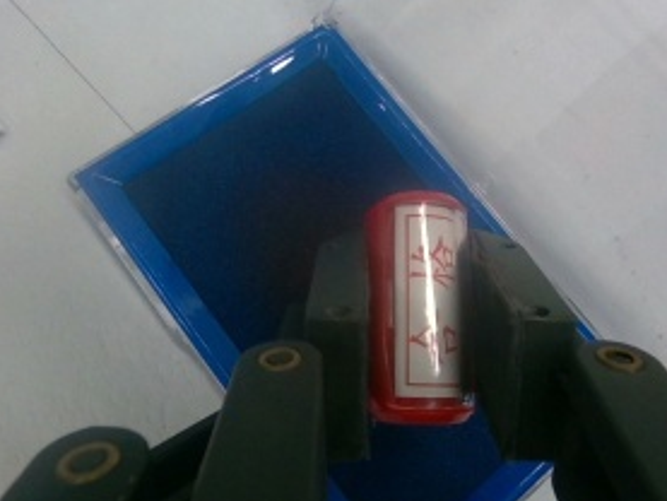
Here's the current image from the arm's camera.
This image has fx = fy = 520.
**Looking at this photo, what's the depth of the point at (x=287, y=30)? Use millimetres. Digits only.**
170

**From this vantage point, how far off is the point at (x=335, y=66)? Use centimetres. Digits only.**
14.9

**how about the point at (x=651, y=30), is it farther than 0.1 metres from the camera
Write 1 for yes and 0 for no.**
1

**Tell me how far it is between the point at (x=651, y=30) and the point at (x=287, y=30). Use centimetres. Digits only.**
12.7

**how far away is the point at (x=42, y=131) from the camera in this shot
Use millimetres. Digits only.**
158

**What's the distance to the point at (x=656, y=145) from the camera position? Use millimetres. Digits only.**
165

